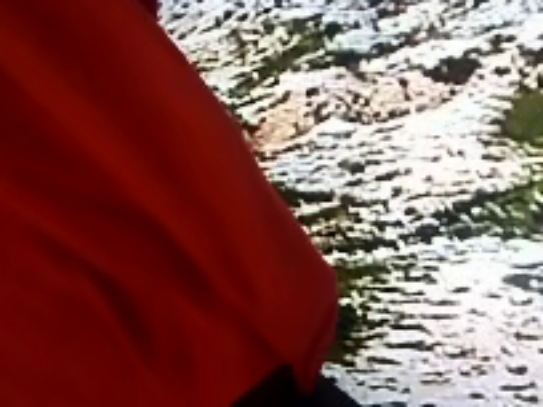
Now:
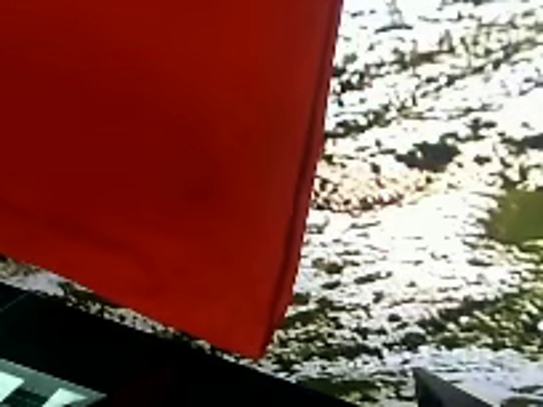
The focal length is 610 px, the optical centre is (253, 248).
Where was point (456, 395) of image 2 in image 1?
on the gripper
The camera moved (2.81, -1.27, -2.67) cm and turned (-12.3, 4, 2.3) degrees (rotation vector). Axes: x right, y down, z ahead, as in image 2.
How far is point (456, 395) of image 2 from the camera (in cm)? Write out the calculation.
Match in image 1: it moves with the camera, so can't triangulate
Estimated depth ≈ 14.1 cm
